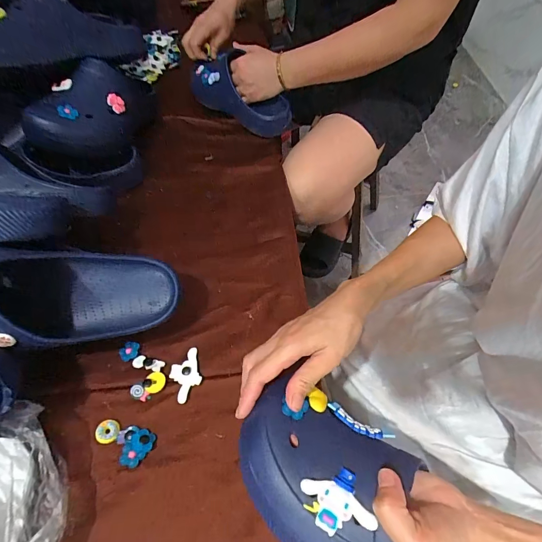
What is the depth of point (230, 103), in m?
0.611
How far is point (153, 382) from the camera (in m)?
0.398
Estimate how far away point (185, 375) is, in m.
0.401
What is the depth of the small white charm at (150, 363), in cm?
41.6
